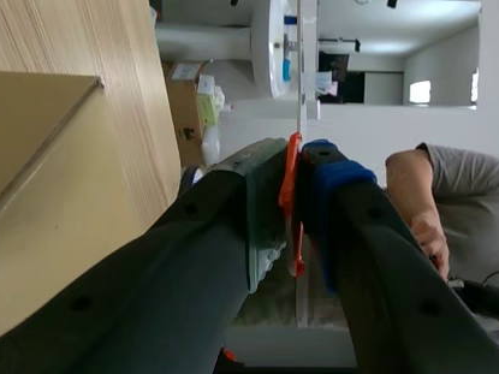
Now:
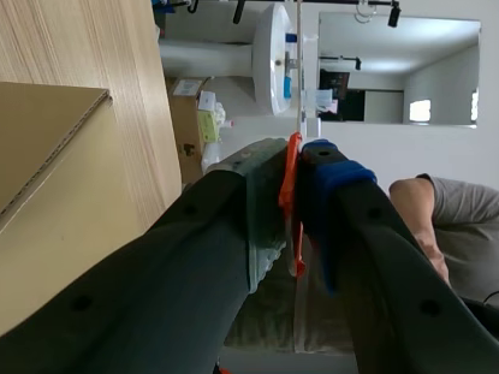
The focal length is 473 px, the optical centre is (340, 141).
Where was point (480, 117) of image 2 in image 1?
[480, 98]
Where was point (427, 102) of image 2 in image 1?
[427, 84]
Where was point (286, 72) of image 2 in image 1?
[285, 55]
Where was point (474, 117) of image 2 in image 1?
[474, 98]
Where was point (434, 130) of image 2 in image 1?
[434, 111]
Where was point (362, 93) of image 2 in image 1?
[362, 75]
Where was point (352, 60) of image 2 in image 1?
[352, 42]
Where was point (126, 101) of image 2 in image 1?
[123, 89]
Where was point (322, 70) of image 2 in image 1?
[321, 52]
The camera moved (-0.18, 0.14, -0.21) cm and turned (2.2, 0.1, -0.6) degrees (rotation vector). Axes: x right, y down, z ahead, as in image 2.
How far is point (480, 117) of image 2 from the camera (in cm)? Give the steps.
Match in image 1: (480, 98)
Lens distortion: small
With the camera's turn undone = (480, 98) rotated by (-2.2, -0.1, 0.6) degrees = (479, 118)
Shift in x = 479 − 480 = -1 px, too small to triangulate
Depth ≈ 242.2 cm
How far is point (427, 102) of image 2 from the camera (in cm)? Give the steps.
Match in image 1: (427, 84)
Lens distortion: small
With the camera's turn undone = (427, 84) rotated by (-2.2, -0.1, 0.6) degrees = (426, 103)
Shift in x = 426 − 427 = -1 px, too small to triangulate
Depth ≈ 260.8 cm
